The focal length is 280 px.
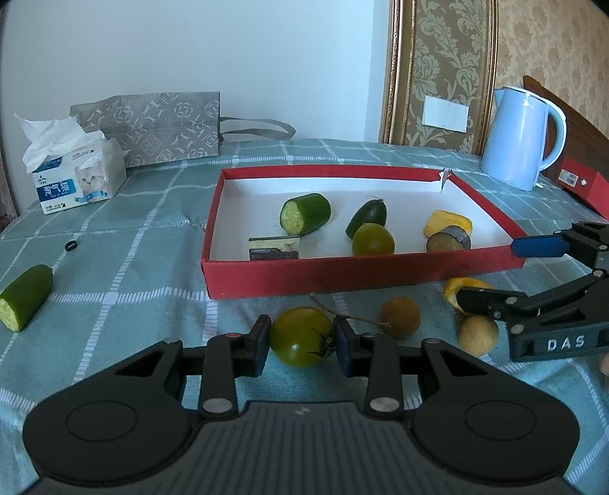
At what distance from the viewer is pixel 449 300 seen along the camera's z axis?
19.3 centimetres

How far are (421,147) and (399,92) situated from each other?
6.48 inches

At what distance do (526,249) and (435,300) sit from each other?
0.10m

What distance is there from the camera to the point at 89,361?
0.14 m

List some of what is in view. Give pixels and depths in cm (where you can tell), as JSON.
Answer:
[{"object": "blue kettle", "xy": [521, 139], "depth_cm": 46.0}, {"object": "dark green fruit", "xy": [367, 217], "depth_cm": 24.3}, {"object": "red box", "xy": [586, 186]}, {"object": "green tomato", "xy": [300, 337], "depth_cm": 12.9}, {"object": "tissue box", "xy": [77, 178], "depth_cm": 28.9}, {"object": "red tray", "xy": [342, 272], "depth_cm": 19.4}]

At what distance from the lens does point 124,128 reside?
15.13 inches

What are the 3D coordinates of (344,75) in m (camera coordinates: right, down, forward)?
(0.119, -0.503, 0.687)

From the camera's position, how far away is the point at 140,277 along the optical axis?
207mm

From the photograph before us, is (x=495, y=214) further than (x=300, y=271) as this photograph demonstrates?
Yes

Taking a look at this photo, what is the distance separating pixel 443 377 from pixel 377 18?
2.867 ft

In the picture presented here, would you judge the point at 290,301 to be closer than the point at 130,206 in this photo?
Yes

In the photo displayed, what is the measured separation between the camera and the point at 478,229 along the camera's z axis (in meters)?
0.30

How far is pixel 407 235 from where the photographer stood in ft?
0.92

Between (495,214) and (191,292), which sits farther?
(495,214)

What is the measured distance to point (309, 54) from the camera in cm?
63.8

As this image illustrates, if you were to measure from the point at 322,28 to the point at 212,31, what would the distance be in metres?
0.30

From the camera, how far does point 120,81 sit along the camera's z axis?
560mm

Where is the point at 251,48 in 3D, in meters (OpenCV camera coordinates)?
(-0.136, -0.542, 0.602)
